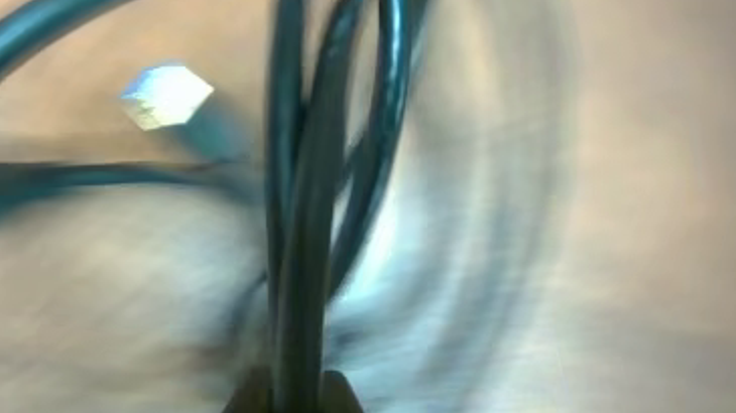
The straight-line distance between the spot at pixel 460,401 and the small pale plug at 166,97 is 6.2 in.
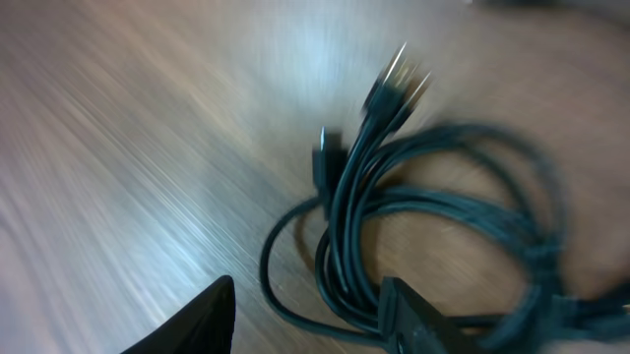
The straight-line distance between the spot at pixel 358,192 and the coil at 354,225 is 0.8 in.
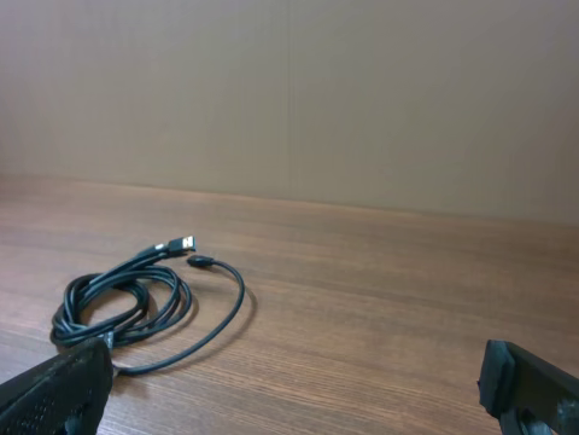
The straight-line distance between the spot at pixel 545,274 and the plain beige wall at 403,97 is 11.6 in.
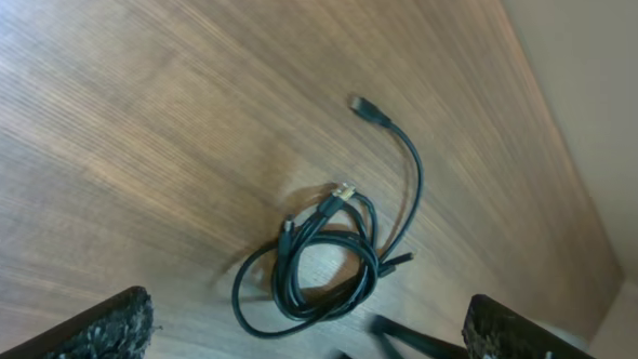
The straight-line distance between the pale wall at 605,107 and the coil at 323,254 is 16.4 in.
